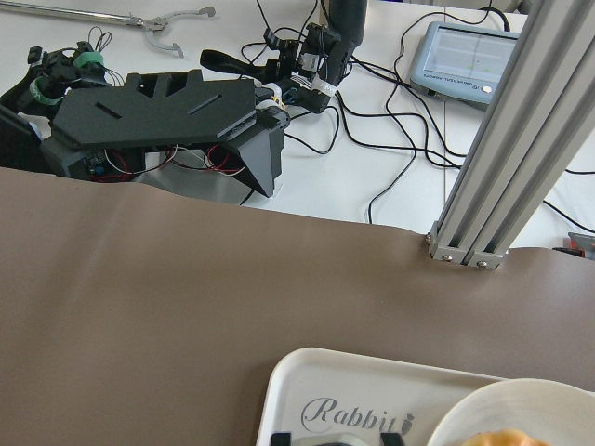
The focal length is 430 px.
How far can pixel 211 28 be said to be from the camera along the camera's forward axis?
2.877 ft

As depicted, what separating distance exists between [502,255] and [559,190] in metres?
0.29

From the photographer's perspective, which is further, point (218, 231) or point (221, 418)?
point (218, 231)

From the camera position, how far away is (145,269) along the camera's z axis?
16.52 inches

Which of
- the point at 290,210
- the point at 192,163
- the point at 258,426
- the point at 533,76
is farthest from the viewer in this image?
the point at 192,163

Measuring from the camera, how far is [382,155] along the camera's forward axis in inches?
25.92

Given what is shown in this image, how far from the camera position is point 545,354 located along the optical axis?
1.202 feet

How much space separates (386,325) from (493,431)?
112mm

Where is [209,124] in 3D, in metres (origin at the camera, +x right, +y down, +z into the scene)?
(-0.104, -0.114, 0.505)

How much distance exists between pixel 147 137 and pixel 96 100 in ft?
0.37

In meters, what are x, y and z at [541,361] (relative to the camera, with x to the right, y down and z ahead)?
(0.205, 0.119, 0.362)

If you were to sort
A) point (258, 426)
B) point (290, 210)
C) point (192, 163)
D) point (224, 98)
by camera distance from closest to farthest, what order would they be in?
point (258, 426)
point (224, 98)
point (290, 210)
point (192, 163)

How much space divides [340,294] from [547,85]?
235mm

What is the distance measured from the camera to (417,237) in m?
0.43

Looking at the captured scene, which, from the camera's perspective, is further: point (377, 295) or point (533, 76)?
point (377, 295)

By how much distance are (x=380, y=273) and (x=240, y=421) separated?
0.18 m

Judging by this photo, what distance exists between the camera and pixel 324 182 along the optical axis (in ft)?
2.06

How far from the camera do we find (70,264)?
0.42m

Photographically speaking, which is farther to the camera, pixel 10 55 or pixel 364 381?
pixel 10 55

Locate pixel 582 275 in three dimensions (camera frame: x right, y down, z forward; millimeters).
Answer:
(272, 52, 411)

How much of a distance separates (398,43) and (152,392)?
760mm

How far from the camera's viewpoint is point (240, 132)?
0.51 meters

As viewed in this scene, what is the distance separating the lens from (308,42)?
0.69 meters
